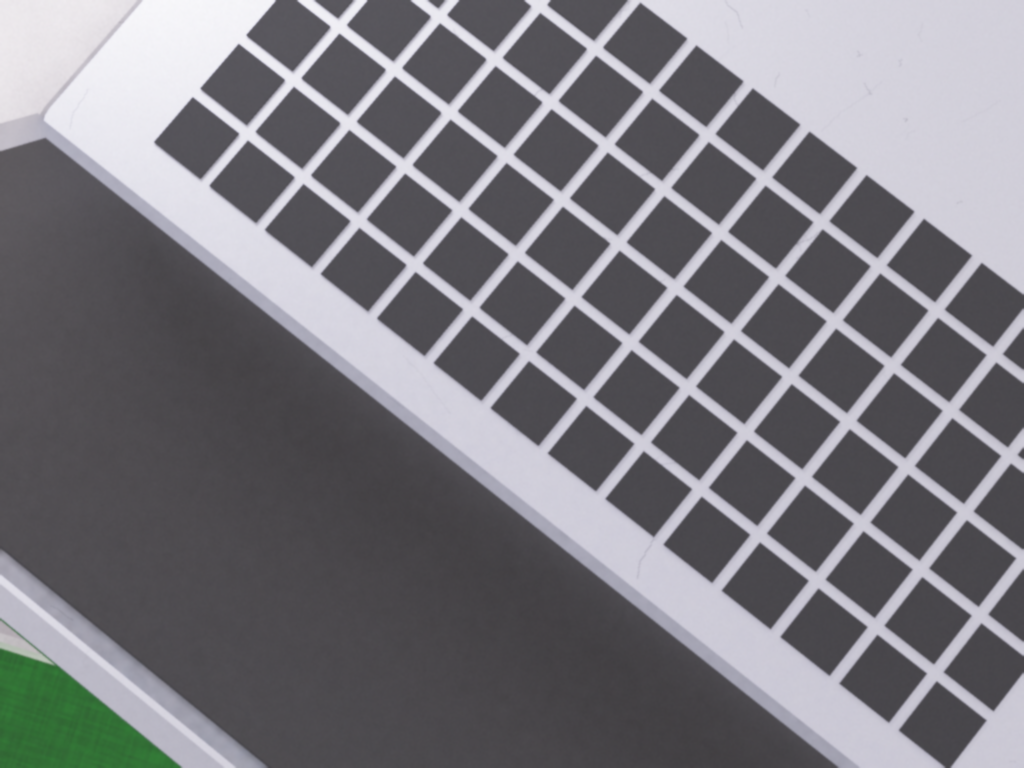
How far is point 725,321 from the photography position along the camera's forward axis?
77.0cm

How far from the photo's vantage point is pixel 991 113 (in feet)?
2.56

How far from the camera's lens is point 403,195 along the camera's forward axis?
775 millimetres

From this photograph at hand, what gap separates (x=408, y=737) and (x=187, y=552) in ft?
0.20

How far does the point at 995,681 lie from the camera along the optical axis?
2.461 feet

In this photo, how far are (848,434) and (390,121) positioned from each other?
146 mm

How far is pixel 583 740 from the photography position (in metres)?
0.67

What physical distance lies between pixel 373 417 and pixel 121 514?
0.13m

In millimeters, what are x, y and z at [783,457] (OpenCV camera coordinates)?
(70, 19, 762)

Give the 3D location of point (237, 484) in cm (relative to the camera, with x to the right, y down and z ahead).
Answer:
(-6.3, 2.3, 67.3)

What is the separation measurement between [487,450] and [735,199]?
0.09m

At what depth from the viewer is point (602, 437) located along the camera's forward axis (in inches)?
30.00

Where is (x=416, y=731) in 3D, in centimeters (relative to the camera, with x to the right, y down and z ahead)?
(-2.0, 7.4, 62.9)

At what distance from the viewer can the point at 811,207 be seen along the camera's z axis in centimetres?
77.6

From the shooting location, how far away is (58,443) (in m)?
0.64

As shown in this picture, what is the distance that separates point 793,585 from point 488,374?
9.6cm

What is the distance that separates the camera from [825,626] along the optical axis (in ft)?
2.47

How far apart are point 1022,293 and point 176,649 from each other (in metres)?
0.28
